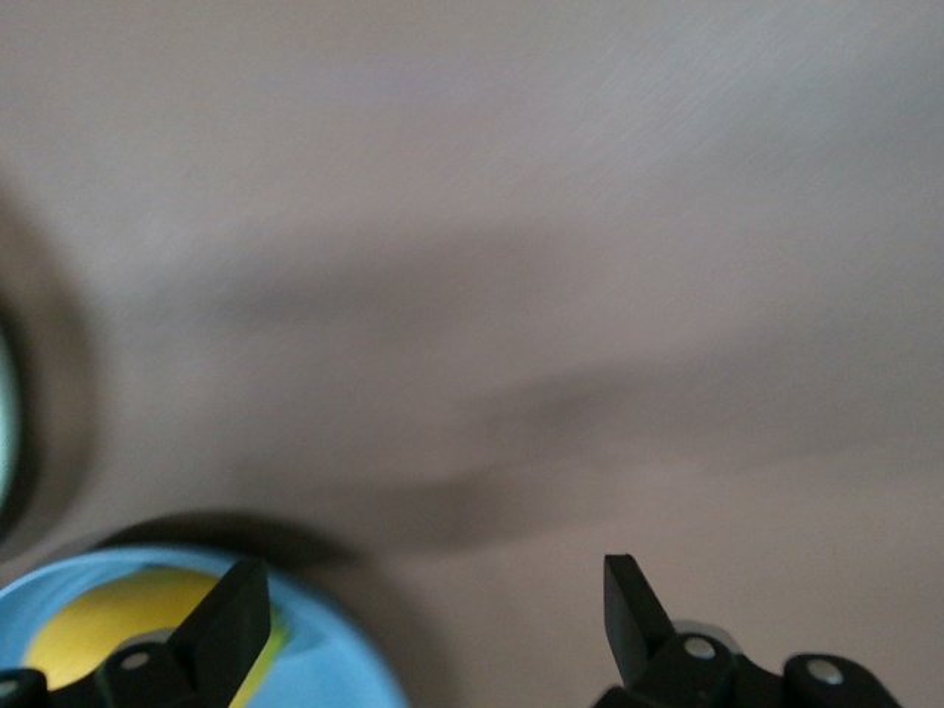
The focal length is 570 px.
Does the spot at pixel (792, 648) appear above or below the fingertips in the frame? below
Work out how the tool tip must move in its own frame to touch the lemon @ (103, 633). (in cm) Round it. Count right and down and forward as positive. [-12, 5, 4]
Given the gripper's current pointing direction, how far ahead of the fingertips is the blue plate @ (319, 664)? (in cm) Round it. 8
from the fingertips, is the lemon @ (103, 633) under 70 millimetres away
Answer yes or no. no
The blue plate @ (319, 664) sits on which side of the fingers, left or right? left
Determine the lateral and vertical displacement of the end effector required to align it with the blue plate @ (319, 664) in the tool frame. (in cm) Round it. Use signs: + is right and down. [-6, 9]
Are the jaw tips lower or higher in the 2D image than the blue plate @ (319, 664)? higher
